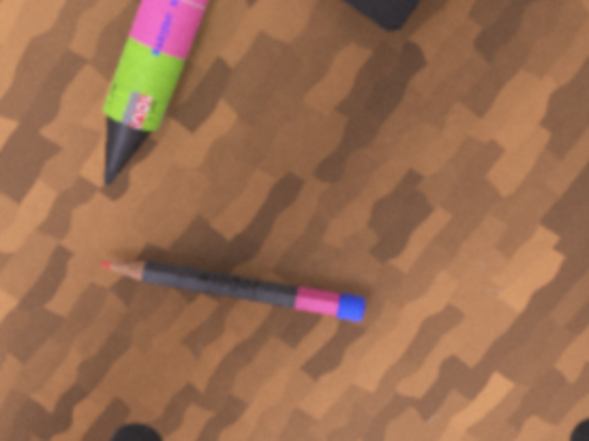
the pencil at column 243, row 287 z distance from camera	223 millimeters.
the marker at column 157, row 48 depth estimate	192 millimeters.
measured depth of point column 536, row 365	229 millimeters.
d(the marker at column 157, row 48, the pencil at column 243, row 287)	89 millimeters.
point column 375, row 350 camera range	234 millimeters.
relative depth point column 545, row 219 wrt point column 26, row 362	-36 millimeters.
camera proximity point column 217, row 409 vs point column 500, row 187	Point column 500, row 187.
